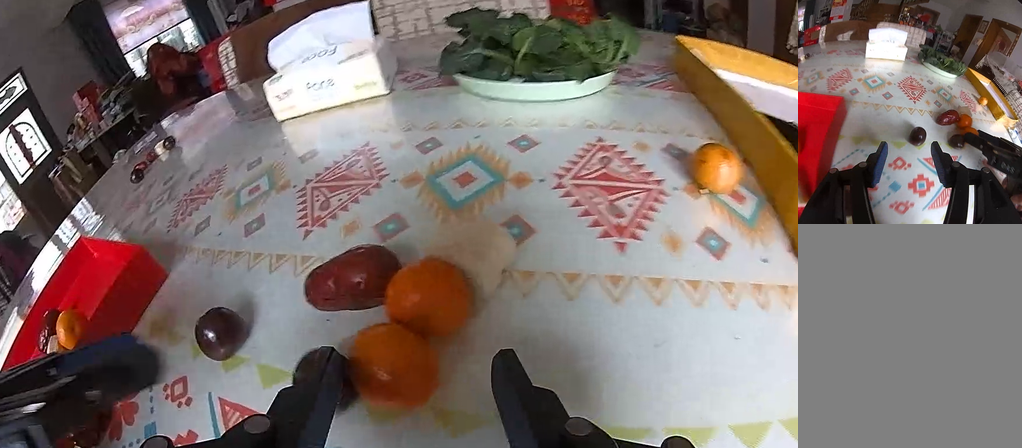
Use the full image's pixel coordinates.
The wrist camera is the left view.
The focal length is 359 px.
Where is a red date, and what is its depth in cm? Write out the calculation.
Location: (353, 276)
Edge pixels: (344, 252), (363, 310)
Apparent span = √((363 − 344)² + (310 − 252)²) = 61 px
Actual span ≈ 2.7 cm
Depth = focal length × actual span ÷ apparent span = 359 × 2.7 ÷ 61 = 15.9 cm
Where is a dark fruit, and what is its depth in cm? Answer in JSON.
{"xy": [219, 331], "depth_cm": 15.8}
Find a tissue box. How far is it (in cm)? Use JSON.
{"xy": [327, 75], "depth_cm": 33.5}
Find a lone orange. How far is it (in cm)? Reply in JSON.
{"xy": [715, 165], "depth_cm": 14.5}
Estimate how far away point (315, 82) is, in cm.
34.1
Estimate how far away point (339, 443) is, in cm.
12.9
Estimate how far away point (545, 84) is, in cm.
25.2
